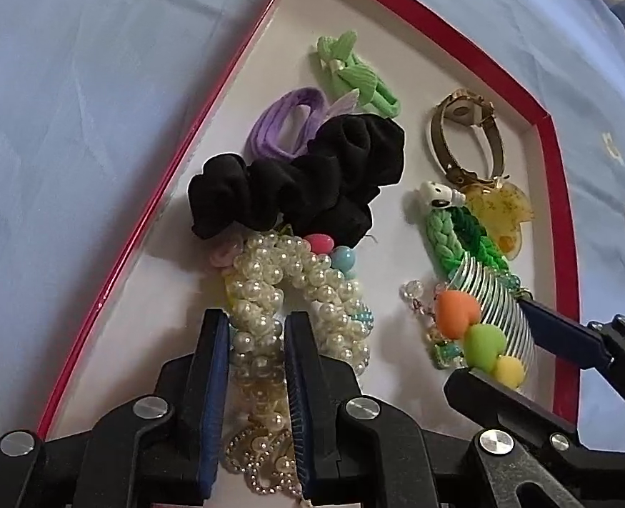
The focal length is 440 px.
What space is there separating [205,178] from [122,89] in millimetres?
65

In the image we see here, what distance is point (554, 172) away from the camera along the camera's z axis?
0.860 feet

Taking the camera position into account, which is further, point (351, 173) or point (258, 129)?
point (258, 129)

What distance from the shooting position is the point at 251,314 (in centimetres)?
12.1

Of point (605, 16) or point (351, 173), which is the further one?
point (605, 16)

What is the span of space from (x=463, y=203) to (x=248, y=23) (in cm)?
13.6

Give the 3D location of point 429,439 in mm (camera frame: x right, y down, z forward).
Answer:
(23, 35, 76)

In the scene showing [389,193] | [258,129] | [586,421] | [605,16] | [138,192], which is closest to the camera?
[138,192]

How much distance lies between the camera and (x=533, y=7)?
0.437 meters

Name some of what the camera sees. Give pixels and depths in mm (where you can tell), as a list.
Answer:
- pearl bracelet (277,285)
- comb (491,307): 163 mm

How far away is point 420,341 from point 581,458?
8.5 centimetres

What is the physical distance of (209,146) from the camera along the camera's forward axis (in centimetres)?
15.8

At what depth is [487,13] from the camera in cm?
34.5

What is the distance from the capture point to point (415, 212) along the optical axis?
0.670 feet

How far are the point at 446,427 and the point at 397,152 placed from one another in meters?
0.114

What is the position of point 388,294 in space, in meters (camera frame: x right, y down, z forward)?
(0.031, 0.017, 0.179)

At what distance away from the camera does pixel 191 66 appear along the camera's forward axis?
6.58 inches

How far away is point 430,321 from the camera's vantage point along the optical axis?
0.186m
